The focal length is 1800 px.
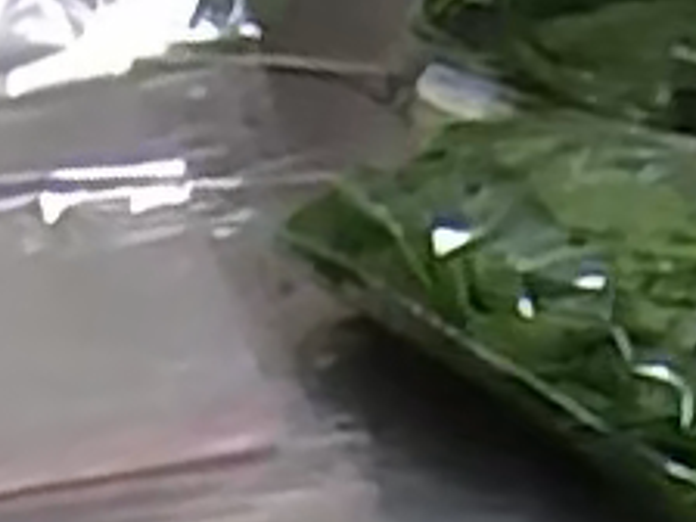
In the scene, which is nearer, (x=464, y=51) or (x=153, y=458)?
(x=153, y=458)

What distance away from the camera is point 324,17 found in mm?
1161

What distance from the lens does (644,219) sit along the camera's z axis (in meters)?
0.70

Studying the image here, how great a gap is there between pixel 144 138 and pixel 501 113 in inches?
6.65

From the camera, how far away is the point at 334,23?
3.820ft

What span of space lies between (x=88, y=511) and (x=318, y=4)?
54.6 cm

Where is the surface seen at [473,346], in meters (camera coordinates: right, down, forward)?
(0.047, 0.032, 0.690)

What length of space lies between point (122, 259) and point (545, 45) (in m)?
0.22

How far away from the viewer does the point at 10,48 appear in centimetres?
95.8

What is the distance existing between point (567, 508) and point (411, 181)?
0.501 ft

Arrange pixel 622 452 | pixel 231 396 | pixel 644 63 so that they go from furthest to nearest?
1. pixel 644 63
2. pixel 231 396
3. pixel 622 452

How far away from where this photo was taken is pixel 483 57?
87.7cm

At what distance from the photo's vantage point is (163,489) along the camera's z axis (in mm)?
689

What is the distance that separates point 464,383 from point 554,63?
20.0cm

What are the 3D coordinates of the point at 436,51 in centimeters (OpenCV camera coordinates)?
(4.3, -10.3, 89.8)

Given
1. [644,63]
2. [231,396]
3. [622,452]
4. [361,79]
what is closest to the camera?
[622,452]

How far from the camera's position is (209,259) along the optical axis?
809 mm

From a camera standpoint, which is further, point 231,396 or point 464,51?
point 464,51

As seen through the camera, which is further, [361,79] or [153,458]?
[361,79]

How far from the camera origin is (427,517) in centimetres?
70.7

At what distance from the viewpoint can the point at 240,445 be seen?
71.4cm

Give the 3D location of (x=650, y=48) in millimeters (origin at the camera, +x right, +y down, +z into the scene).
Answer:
(131, -93, 807)

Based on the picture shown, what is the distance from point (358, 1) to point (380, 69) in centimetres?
16.7
